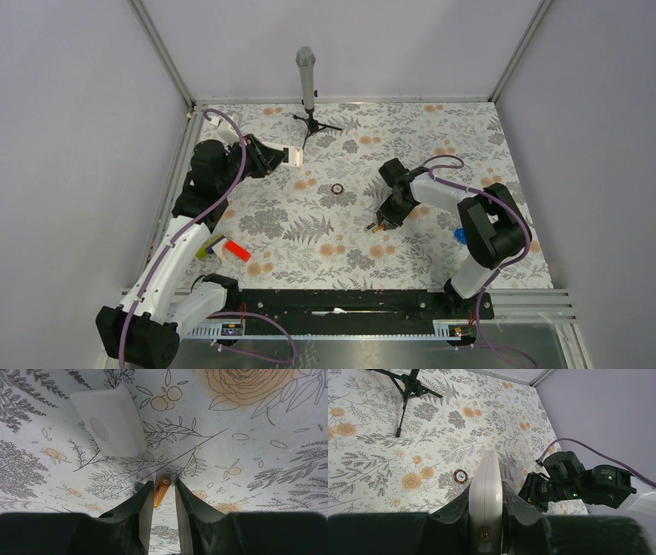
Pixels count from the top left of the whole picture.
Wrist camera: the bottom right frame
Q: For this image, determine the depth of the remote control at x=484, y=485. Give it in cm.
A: It's 8.5 centimetres away.
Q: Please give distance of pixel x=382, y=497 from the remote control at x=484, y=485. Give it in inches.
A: Looks like 12.9 inches.
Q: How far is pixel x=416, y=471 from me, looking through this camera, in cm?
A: Close to 38.2 centimetres.
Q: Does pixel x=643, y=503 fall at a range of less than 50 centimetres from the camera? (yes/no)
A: Yes
